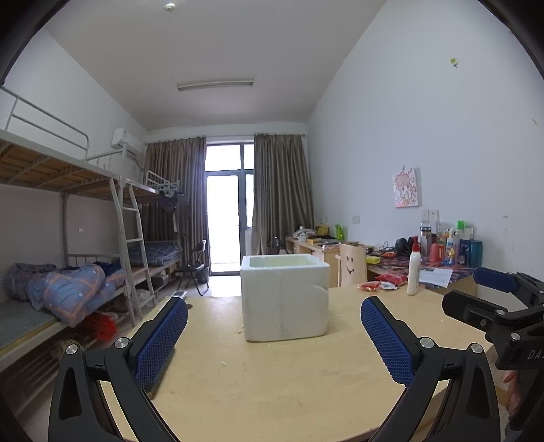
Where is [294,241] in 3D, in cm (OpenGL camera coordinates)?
(31.3, -7.2, -311.5)

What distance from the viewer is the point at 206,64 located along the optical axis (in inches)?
77.72

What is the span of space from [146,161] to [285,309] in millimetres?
4426

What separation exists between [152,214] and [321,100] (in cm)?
374.1

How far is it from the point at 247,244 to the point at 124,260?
103.35 inches

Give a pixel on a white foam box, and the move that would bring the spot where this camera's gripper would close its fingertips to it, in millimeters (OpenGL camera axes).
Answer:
(285,296), offset (23, -83, -268)

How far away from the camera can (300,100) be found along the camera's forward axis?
122.09 inches

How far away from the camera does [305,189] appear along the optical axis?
394.9 cm

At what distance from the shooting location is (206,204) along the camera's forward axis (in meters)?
3.775

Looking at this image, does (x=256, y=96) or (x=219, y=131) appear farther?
(x=219, y=131)

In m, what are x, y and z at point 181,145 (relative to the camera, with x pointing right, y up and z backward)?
(-1.846, 1.823, -3.623)

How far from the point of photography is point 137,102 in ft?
8.034

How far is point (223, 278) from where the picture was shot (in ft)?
12.195

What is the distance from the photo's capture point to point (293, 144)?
392.8 centimetres

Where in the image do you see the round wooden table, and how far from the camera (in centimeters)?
[258, 380], 27.8 centimeters

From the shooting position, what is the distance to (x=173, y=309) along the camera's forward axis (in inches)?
3.62

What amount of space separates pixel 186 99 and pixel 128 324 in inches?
134.79

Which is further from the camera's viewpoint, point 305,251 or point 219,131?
point 219,131

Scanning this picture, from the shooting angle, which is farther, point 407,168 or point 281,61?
point 281,61
